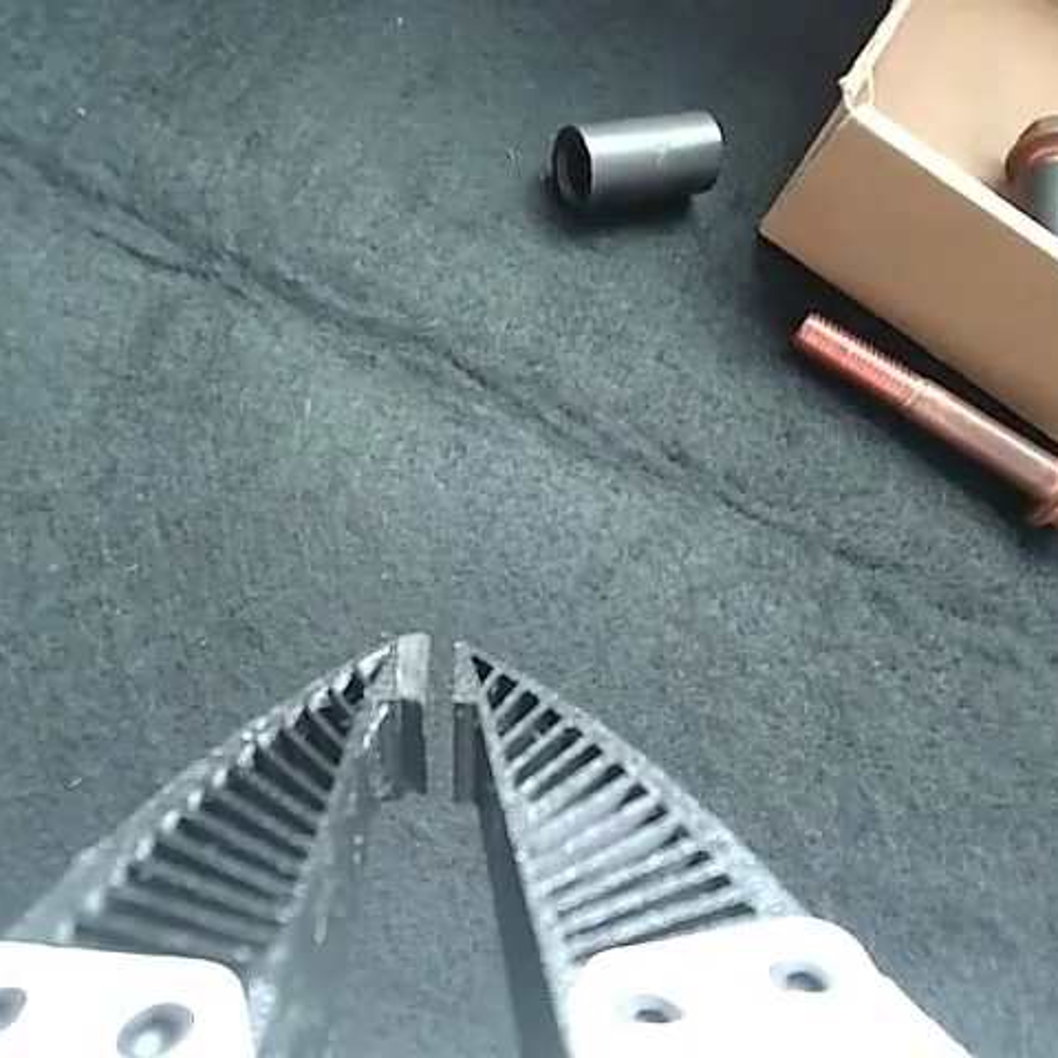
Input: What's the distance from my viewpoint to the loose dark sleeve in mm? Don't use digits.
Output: Two hundred twenty-two millimetres
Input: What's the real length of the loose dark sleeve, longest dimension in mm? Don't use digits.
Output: Thirty-nine millimetres
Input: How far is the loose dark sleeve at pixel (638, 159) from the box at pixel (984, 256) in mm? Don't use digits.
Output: Seventy-six millimetres
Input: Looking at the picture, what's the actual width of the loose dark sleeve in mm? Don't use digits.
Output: Nineteen millimetres
